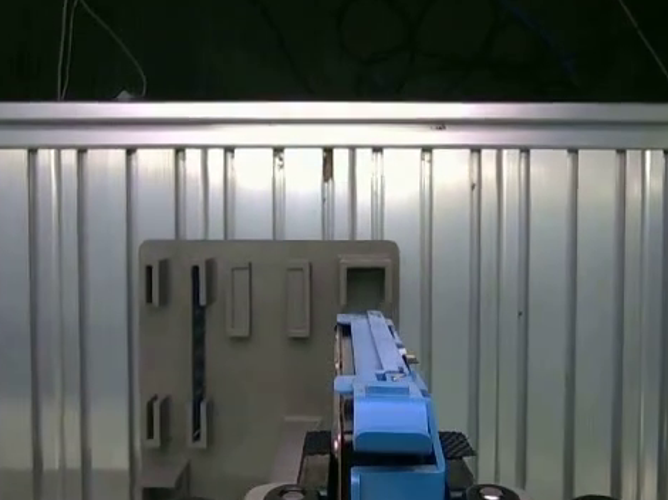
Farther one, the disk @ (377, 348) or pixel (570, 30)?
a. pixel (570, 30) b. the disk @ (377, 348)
a
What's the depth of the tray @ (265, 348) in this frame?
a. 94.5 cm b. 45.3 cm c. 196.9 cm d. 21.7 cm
b
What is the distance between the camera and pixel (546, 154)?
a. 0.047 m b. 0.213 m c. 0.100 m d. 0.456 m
d
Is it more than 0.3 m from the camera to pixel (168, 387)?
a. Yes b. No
a
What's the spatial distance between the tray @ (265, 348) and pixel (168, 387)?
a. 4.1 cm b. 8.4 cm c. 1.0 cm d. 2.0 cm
b
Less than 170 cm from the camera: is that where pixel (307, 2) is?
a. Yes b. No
a
